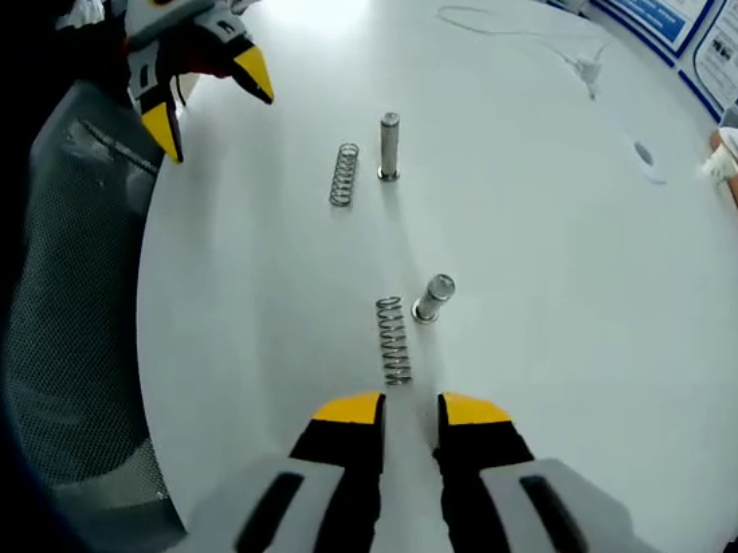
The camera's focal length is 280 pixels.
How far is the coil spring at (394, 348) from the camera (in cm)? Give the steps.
Physical size: about 5.3 cm
Opposite edges: (387, 299), (399, 384)
Size in the image = sqrt((399 - 387)^2 + (384 - 299)^2) = 86 px
Distance = focal length * physical size / size in the image = 280 * 5.3 / 86 = 17.3 cm
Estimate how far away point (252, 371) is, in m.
0.15
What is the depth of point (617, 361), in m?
0.17
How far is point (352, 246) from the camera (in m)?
0.18
